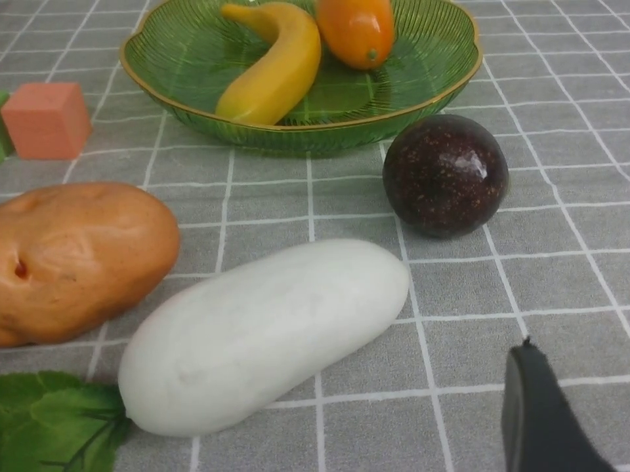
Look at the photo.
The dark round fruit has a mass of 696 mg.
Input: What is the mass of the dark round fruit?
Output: The dark round fruit has a mass of 696 mg.
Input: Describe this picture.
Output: Several pieces of what looks like fake fruit and vegetables lie on a checked cloth, with a green dish behind them holding a yellow banana and an orange fruit.
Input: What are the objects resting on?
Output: They are on a grey cloth with a white grid pattern.
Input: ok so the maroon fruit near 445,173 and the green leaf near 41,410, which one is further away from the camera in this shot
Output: The maroon fruit
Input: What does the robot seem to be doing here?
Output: Sorting or picking up toy food
